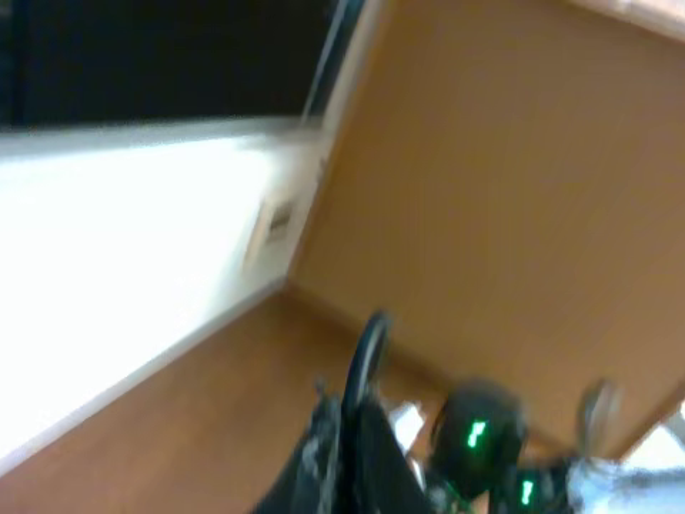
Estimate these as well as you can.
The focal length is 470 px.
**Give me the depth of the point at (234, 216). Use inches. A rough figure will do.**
It's roughly 30 in from the lens.

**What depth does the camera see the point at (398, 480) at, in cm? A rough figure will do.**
Depth: 6 cm.

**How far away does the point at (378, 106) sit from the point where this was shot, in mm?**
Estimated at 937 mm.

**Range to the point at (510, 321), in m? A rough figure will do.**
Depth: 0.96 m.

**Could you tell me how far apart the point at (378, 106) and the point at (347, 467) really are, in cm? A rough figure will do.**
My estimate is 93 cm.

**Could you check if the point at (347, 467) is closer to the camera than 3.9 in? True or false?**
true

